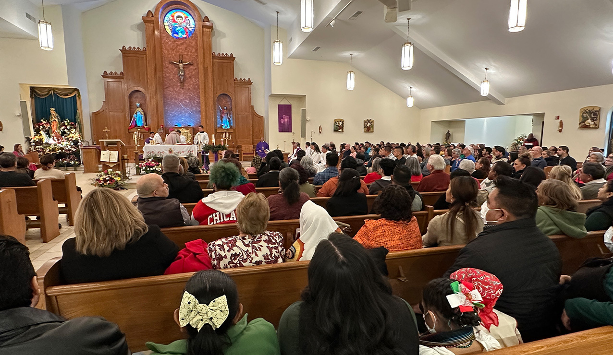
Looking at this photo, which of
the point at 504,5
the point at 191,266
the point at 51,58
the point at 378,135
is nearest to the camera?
the point at 191,266

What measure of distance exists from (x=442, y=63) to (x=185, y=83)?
29.5 feet

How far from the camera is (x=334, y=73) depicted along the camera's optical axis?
43.2 feet

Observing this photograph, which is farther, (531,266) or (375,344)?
(531,266)

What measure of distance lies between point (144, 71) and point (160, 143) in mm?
3363

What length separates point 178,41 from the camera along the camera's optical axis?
12.2 m

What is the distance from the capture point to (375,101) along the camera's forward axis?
14.0m

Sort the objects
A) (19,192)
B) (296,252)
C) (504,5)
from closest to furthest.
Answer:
(296,252)
(19,192)
(504,5)

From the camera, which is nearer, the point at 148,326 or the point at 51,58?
the point at 148,326

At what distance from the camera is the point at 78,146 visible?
10.8m

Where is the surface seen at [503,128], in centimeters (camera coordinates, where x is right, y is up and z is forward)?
(854, 214, 1424)

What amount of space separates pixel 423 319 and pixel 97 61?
13.5 metres

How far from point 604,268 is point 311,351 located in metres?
1.26

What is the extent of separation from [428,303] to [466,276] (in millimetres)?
195

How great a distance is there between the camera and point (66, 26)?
10.3m

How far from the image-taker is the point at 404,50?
24.8 ft

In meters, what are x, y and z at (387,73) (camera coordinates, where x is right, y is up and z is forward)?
(3.12, 4.00, 12.58)

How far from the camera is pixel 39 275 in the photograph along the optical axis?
4.76ft

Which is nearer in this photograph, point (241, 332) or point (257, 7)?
point (241, 332)

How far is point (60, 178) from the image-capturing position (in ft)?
16.3

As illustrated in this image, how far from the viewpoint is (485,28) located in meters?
7.57

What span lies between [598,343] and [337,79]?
1294cm

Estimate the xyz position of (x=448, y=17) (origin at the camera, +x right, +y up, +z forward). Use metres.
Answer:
(3.44, 3.87, 7.96)
